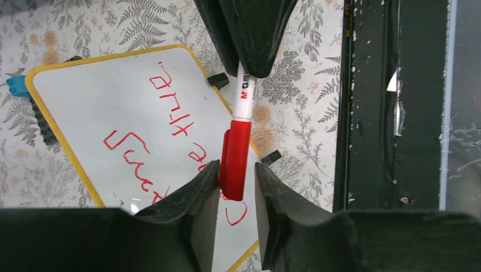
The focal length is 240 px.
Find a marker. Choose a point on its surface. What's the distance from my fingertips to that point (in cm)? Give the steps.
Where the fingertips would meet: at (238, 169), depth ≈ 14.9 cm
Marker: at (236, 136), depth ≈ 12.2 cm
Forward = object depth - fingertip depth = 12.2 - 14.9 = -2.7 cm
Right of the fingertips ≈ -0.1 cm
Down from the fingertips ≈ -2.0 cm
Distance = sqrt(forward^2 + right^2 + down^2) = sqrt((-2.7)^2 + (-0.1)^2 + (-2.0)^2) = 3.4 cm
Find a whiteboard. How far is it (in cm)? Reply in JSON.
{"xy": [134, 110], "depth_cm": 29.0}
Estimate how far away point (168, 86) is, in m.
0.329
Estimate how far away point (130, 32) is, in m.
0.423
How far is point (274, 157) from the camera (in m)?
0.352
